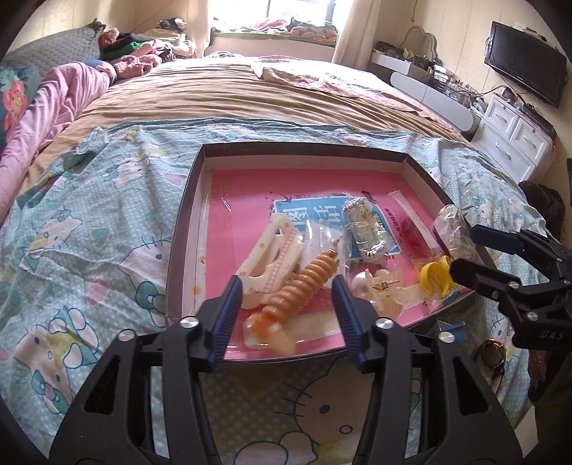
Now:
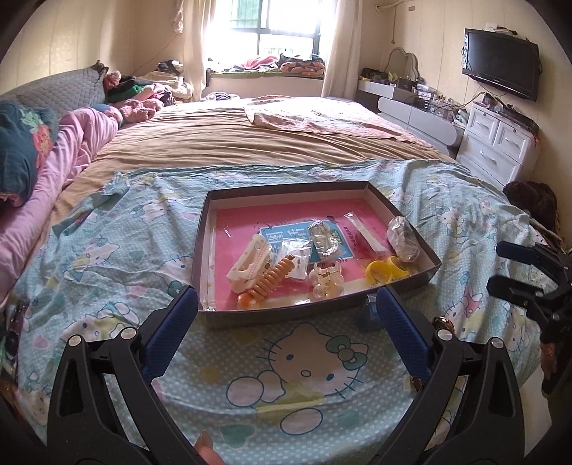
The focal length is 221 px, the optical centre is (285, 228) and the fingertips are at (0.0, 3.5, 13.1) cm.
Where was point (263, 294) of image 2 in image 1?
[291, 314]
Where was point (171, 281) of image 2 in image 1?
[140, 282]
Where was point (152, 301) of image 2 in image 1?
[114, 314]
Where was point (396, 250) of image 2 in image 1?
[450, 248]
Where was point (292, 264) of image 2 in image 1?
[334, 266]
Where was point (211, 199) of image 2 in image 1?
[205, 156]
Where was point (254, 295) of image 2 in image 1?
[276, 317]
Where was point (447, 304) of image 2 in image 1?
[492, 319]
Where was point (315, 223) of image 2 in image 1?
[352, 202]
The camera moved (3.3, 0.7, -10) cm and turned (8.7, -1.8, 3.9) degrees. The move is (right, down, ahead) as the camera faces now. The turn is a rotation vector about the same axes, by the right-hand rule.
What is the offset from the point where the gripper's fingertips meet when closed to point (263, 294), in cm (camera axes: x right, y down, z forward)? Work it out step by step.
Same point in image 1: (291, 314)
Lens distortion: small
With the camera's turn undone = (291, 314) rotated by (-8.7, 1.8, -3.9) degrees = (306, 355)
Parallax in y = 355 - 294 = 61 px
Pixels from centre = 355 - 228 = 127 px
Depth = (focal length * move down - pixels from centre * move ahead) / parallax = (221 * 0.7 - 127 * (-10)) / 61 = (154.7 - (-1270)) / 61 = 1424.7 / 61 = 23.4 cm
Right of the camera ≈ -2.4 cm
Down from the camera ≈ 7.2 cm
From the fingertips = (right, down, depth) - fingertips = (-2.4, 7.2, 23.4) - (0.0, 3.5, 13.1) = (-2.4, 3.7, 10.3) cm
Is that point where the fingertips would close? no
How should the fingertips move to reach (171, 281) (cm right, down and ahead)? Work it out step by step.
Same point in image 1: (140, 282)
Lens distortion: significant, but it mostly cancels in the depth
With the camera's turn undone = (140, 282) rotated by (-8.7, 1.8, -3.9) degrees = (148, 328)
Parallax in y = 328 - 281 = 47 px
Pixels from centre = 328 - 228 = 100 px
Depth = (focal length * move down - pixels from centre * move ahead) / parallax = (221 * 0.7 - 100 * (-10)) / 47 = (154.7 - (-1000)) / 47 = 1154.7 / 47 = 24.6 cm
Right of the camera ≈ -14.4 cm
Down from the camera ≈ 6.7 cm
From the fingertips = (right, down, depth) - fingertips = (-14.4, 6.7, 24.6) - (0.0, 3.5, 13.1) = (-14.4, 3.2, 11.5) cm
Is that point where the fingertips would close? no
